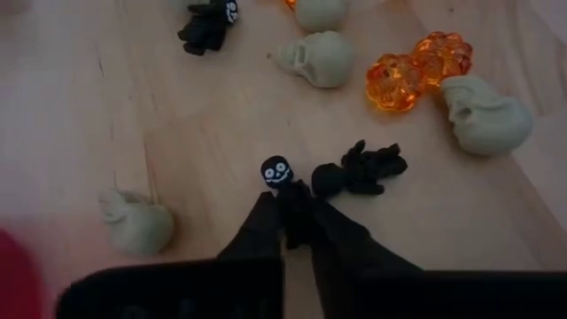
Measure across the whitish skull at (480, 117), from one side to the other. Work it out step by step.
True span: about 2.2 cm
Edges: (463, 147), (495, 92)
Span in the image = sqrt((495 - 463)^2 + (147 - 92)^2) = 64 px
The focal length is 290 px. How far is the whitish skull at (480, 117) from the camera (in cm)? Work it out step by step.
Distance = focal length * true span / span in the image = 290 * 2.2 / 64 = 10.0 cm
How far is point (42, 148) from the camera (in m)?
0.136
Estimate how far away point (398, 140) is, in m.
0.118
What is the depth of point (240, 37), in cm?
14.1
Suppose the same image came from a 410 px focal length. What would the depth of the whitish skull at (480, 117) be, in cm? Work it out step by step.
Distance = focal length * true span / span in the image = 410 * 2.2 / 64 = 14.1 cm
